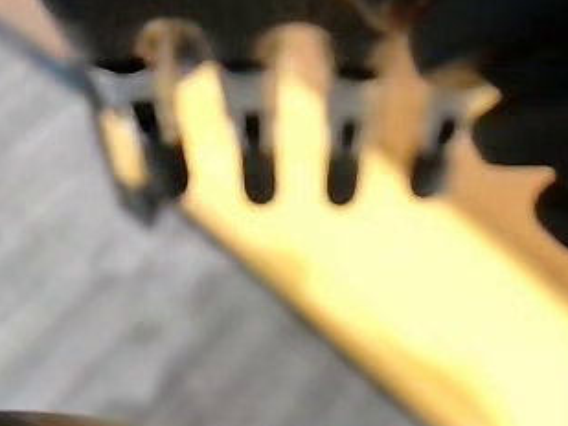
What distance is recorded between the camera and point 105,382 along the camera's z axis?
1.892 ft

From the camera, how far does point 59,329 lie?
595mm

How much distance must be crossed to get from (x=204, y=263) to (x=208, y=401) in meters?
0.16

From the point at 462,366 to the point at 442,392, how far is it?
0.089ft

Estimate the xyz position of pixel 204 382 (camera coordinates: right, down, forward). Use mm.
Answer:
(-88, 188, 595)

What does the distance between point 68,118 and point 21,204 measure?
0.13m

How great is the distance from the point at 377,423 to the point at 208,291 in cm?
24.9

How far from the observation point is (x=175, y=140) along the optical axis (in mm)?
194

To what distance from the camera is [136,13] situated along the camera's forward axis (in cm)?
14.6

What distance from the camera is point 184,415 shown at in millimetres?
574

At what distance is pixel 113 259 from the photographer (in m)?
0.64

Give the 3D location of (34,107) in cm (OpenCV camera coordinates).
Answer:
(-31.3, -12.9, 72.8)

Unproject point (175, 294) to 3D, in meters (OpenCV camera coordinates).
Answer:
(-0.126, 0.095, 0.637)

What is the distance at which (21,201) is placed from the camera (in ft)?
2.17

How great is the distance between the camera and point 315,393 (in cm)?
60.9

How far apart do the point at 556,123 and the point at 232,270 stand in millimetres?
583

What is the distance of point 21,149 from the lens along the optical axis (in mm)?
696
